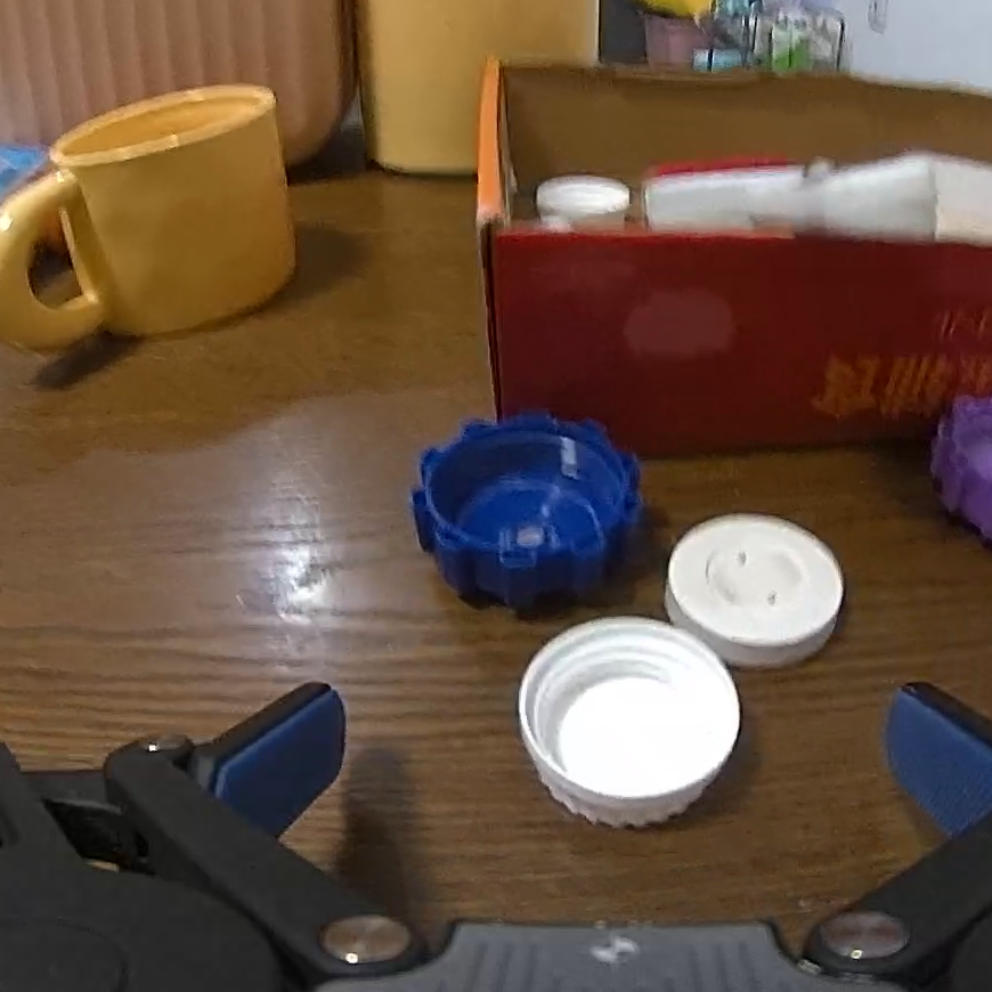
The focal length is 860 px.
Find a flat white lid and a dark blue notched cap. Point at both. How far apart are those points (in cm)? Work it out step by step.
Flat white lid: pixel (755, 588), depth ≈ 19.1 cm
Dark blue notched cap: pixel (527, 509), depth ≈ 21.1 cm
Difference in the image plane ≈ 5.7 cm
Depth difference = 21.1 − 19.1 = 2.0 cm
Distance = √(difference in the image plane² + depth difference²) = √(5.7² + 2.0²) = 6.0 cm
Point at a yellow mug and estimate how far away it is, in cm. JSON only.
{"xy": [168, 224], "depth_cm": 27.0}
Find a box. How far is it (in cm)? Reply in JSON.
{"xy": [852, 338], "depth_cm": 22.1}
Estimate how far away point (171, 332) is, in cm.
29.7
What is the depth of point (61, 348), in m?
0.27
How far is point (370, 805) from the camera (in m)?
0.15
